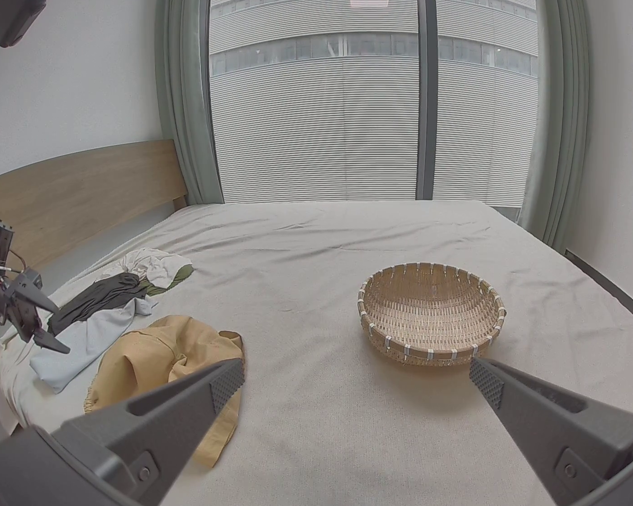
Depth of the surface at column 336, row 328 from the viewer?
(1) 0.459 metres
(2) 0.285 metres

1

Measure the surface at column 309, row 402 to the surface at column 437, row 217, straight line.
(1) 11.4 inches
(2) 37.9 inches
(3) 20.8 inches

2

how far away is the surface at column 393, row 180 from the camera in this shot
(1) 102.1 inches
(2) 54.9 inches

2

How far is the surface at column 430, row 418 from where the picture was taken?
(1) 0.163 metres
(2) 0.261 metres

2

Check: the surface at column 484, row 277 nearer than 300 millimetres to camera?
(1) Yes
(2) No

2

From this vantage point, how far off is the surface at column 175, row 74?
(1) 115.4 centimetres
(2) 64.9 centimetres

1

